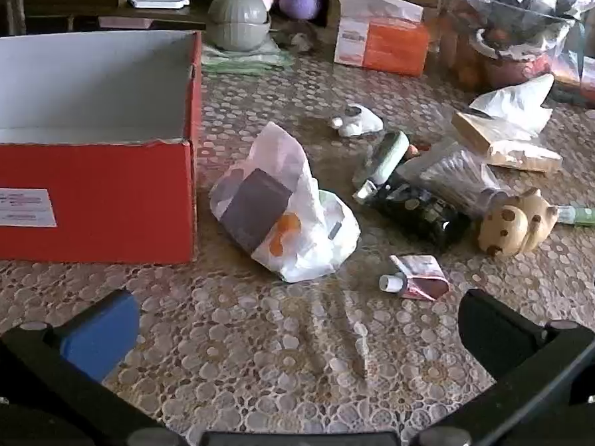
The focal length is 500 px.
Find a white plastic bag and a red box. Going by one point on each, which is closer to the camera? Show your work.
White plastic bag: at (295, 228), depth ≈ 36.3 cm
Red box: at (25, 147), depth ≈ 30.3 cm
Comparison: 30.3 < 36.3
Closer: red box
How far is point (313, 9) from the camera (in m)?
1.87
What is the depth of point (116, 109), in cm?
51.7
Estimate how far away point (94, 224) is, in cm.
34.6
